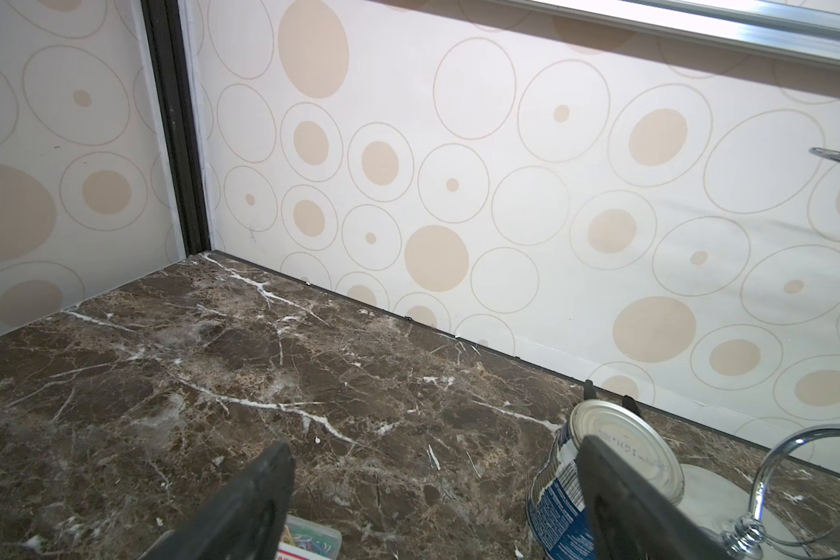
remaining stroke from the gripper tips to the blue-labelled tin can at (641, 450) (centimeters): 10.5
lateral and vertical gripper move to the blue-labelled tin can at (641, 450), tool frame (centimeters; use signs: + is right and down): +16.4, +13.8
